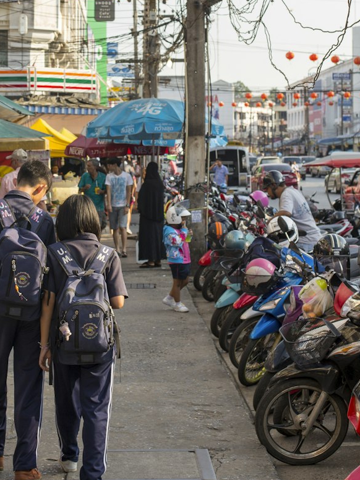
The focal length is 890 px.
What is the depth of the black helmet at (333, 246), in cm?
756.8
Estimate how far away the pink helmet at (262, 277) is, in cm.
760.9
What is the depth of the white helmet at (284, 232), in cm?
844.5
